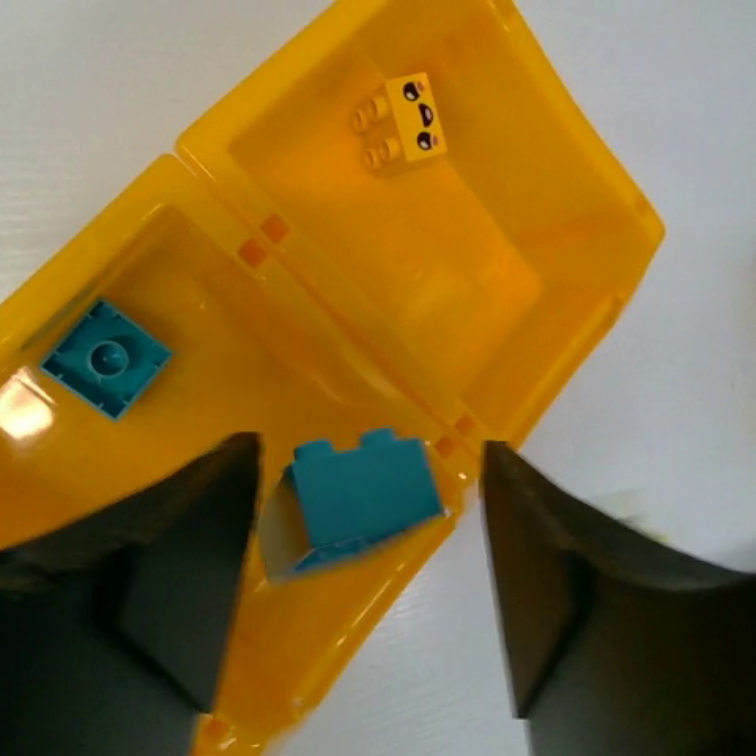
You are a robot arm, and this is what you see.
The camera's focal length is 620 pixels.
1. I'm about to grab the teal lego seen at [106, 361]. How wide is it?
3.1 centimetres.
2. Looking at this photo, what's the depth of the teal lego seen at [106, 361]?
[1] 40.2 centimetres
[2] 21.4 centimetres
2
